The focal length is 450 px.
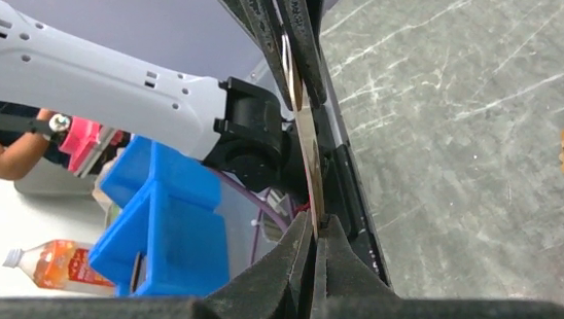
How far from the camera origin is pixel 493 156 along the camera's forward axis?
34.9 centimetres

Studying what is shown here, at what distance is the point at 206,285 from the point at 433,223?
30.1cm

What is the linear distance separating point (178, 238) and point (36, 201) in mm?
2532

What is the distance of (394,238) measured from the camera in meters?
0.401

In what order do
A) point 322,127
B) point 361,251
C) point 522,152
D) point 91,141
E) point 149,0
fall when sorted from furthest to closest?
point 91,141
point 149,0
point 322,127
point 361,251
point 522,152

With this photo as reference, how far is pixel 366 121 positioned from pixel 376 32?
0.406ft

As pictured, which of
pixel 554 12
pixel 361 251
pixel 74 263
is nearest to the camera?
pixel 554 12

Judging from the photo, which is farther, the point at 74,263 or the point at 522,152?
the point at 74,263

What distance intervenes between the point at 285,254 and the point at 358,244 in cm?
34.0

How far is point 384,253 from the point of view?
0.404 m

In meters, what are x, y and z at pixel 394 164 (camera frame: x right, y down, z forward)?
(0.112, 0.005, 0.434)

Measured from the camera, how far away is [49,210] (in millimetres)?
2734

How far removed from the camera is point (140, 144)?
2.372ft

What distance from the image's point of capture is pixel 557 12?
1.143ft

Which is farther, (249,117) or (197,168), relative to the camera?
(197,168)

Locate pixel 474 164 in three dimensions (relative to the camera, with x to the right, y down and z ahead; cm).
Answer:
(16.3, 0.4, 36.0)

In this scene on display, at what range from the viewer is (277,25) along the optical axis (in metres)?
0.133

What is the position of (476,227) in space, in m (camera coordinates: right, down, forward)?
(0.155, 0.055, 0.339)

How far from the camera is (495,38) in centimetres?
38.9

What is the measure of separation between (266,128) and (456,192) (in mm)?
183

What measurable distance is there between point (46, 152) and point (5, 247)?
1.283 metres

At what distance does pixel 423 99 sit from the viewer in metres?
0.435

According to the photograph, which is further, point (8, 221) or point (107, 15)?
point (8, 221)
